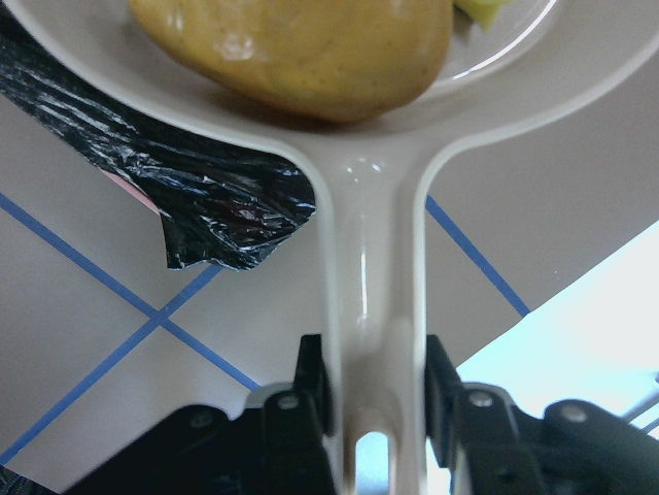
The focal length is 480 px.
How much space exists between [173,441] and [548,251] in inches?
15.87

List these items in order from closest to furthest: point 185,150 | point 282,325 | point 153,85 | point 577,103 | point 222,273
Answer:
1. point 577,103
2. point 153,85
3. point 185,150
4. point 222,273
5. point 282,325

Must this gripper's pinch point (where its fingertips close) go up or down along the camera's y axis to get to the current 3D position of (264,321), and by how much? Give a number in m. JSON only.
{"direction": "down", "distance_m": 0.028}

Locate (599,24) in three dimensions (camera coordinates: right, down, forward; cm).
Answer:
(8.5, -7.2, 15.5)

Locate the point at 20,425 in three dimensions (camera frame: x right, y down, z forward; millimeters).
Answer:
(-296, 167, 447)

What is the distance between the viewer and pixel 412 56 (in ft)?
0.46

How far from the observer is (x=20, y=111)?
0.33 metres

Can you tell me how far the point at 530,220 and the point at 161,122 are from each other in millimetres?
310

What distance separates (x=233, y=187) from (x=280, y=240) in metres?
0.04

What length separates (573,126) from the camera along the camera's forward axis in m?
0.39

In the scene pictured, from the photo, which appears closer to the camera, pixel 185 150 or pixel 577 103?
pixel 577 103

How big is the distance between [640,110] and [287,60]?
36.2 centimetres

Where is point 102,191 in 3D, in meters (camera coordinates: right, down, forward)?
(-0.178, -0.041, 0.364)

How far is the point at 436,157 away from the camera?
0.437 feet

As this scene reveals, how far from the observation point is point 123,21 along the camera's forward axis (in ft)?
0.52

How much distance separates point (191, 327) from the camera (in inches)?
16.65

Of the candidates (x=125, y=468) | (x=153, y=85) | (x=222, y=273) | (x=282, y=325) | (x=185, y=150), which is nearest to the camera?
(x=125, y=468)

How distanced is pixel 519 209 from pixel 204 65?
0.33 m

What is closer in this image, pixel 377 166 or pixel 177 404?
pixel 377 166

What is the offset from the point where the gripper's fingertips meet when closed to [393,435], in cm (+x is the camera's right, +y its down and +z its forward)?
(0.5, 1.5, -2.2)

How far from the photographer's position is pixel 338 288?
137 mm

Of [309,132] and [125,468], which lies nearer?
[125,468]

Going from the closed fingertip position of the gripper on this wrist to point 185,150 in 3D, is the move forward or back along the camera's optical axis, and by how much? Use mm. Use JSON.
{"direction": "forward", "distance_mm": 101}

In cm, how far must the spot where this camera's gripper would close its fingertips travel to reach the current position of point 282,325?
28.1

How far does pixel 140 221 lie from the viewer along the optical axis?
37.7 cm

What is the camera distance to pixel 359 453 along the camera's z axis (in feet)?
0.45

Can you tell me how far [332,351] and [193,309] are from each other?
1.002ft
